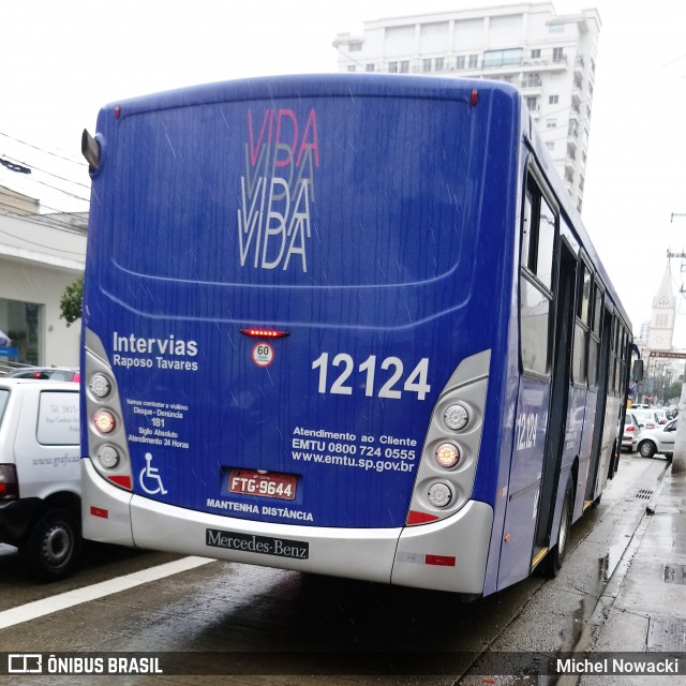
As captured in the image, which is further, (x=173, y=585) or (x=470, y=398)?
(x=173, y=585)

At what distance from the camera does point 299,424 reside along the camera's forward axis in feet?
14.9

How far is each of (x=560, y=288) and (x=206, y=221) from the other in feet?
9.57

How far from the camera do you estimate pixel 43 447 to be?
625cm

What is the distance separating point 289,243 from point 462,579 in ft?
6.85

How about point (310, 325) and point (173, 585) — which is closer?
point (310, 325)

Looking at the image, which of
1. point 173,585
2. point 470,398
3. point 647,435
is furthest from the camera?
point 647,435

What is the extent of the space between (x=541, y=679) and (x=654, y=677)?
762mm

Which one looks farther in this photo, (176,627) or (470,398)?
(176,627)

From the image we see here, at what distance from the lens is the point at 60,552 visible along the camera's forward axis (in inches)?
247

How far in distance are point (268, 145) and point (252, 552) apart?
234cm

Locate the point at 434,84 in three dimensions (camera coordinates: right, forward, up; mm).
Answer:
(507, 4434, 1433)

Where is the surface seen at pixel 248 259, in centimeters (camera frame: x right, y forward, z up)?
(-56, 470, 49)

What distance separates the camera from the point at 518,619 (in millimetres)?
6109

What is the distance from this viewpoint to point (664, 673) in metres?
5.08

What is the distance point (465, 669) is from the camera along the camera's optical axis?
4.87 meters

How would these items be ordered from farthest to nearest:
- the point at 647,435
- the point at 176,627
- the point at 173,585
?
the point at 647,435, the point at 173,585, the point at 176,627

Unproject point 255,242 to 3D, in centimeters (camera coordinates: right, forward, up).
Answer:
(-51, 469, 59)

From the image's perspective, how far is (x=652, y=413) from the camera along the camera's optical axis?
111ft

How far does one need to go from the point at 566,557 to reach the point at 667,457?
20568mm

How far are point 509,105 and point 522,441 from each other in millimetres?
2000

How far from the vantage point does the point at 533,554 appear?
19.8 feet

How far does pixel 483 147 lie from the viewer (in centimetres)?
434
